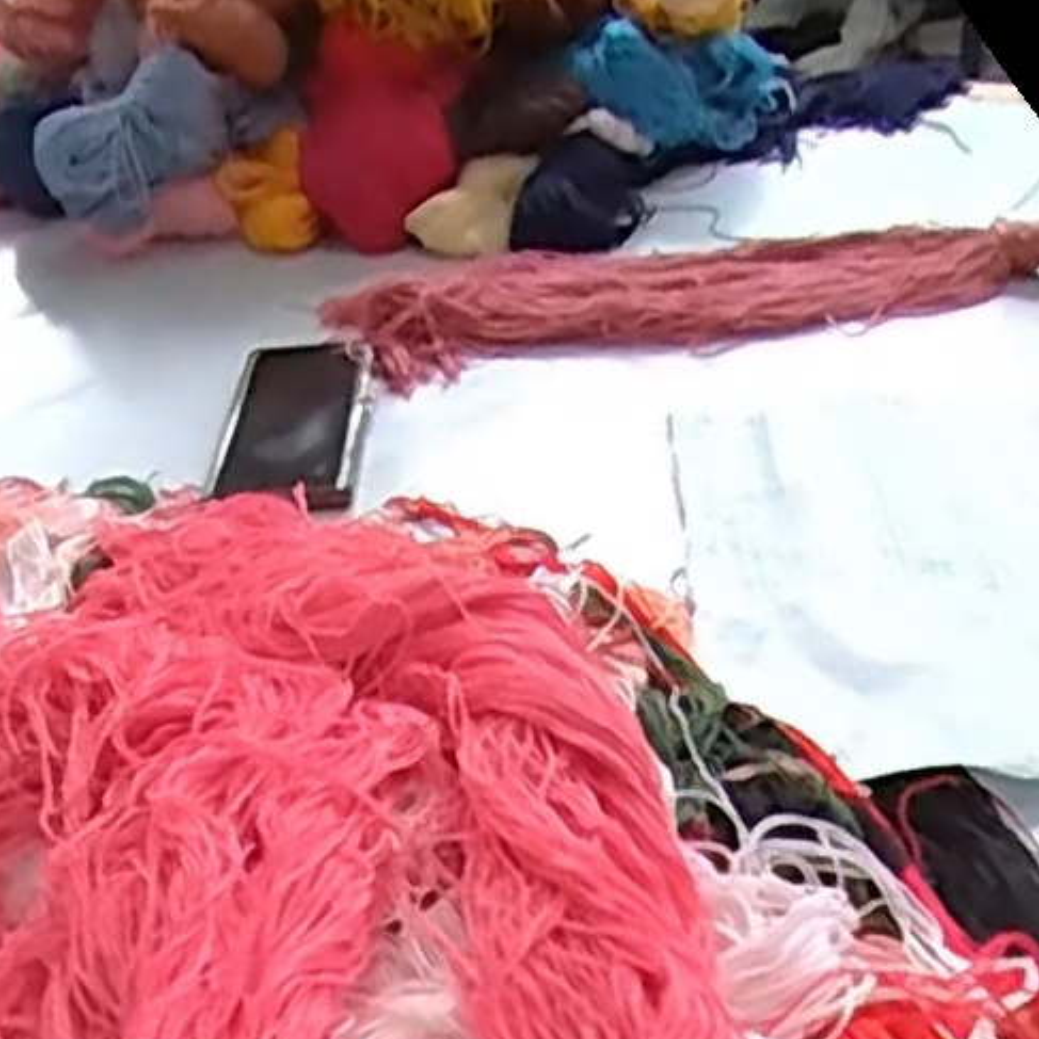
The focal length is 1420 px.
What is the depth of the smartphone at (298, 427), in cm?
75.5
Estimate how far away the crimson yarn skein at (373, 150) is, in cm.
95.4
